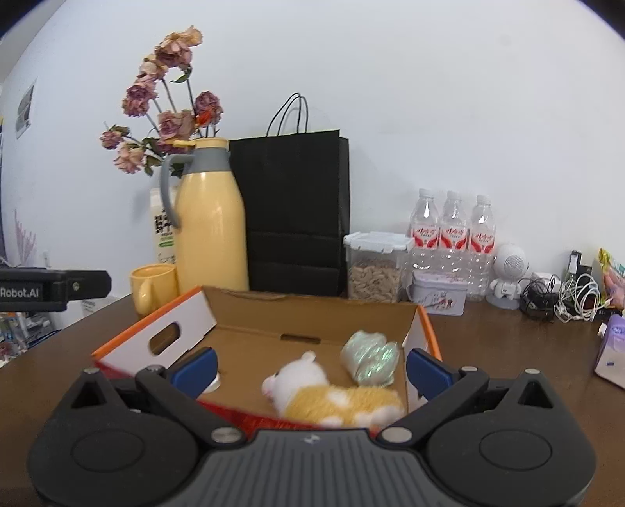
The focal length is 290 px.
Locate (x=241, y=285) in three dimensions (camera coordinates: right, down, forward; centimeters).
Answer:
(-13.4, 0.7, 53.2)

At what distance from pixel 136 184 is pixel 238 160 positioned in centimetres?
46.9

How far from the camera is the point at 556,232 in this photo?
0.49 m

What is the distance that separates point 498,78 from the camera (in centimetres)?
43.0

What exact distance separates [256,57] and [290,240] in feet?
1.62

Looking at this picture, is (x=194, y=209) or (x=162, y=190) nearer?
(x=162, y=190)

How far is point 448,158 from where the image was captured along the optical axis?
0.53 meters

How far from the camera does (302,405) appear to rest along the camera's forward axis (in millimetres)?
215

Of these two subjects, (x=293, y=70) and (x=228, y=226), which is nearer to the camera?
(x=228, y=226)

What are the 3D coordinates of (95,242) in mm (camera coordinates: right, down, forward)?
(-870, -158, 915)

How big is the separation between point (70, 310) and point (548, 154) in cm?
199.8

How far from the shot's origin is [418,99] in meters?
0.51

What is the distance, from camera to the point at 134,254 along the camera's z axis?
857mm

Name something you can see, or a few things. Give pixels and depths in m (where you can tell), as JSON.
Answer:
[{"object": "plush toy", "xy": [332, 398], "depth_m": 0.217}, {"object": "cardboard box", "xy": [250, 296], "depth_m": 0.415}, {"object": "clear jar", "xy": [377, 269]}]

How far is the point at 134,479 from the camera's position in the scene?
0.119 feet

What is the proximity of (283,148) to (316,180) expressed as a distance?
0.10m

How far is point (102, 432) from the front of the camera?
4.6 centimetres

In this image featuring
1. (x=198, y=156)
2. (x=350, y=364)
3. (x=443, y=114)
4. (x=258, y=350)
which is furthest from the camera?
(x=443, y=114)
